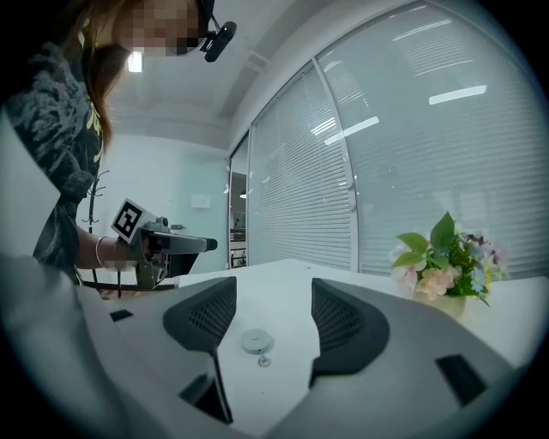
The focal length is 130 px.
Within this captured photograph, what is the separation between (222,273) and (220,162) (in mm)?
2050

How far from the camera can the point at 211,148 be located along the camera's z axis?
1.950m

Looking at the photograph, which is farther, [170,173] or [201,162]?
[201,162]

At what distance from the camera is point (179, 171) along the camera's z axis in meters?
1.645

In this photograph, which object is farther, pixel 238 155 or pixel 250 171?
pixel 238 155

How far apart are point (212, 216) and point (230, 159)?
3.436 feet

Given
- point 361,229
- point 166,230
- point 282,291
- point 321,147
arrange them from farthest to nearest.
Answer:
point 321,147 > point 361,229 > point 282,291 > point 166,230

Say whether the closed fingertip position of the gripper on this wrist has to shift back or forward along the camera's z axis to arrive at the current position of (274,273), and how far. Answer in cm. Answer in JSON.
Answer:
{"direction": "forward", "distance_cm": 39.4}

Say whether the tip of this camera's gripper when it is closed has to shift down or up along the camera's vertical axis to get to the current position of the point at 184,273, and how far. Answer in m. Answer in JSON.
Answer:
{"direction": "down", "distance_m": 0.065}

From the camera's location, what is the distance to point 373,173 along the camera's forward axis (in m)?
0.443

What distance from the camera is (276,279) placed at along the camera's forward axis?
44.1cm

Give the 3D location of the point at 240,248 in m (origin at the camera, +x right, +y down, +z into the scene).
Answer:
(-0.621, 0.564, 2.242)

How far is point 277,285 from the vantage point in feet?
1.276

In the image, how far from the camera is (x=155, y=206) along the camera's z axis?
1424mm

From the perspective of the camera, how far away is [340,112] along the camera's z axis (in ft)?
1.786

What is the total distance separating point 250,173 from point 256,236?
66.1 cm

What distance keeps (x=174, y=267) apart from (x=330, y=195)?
0.663m

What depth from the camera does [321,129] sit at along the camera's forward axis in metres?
0.658

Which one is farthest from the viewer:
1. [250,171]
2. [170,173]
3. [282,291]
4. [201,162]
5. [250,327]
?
[201,162]

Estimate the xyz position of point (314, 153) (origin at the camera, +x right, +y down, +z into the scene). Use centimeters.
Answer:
(23.0, -37.6, 70.1)

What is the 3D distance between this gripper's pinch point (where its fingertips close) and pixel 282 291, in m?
0.297

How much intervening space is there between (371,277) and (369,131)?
60.4 cm

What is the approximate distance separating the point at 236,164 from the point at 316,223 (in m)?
2.022

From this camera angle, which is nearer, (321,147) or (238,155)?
(321,147)

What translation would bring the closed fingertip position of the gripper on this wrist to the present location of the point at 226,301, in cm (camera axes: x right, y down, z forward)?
(-2.7, 0.6, -2.9)

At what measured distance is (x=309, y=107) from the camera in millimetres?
722

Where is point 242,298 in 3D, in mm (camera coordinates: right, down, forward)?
(-88, 220, 308)
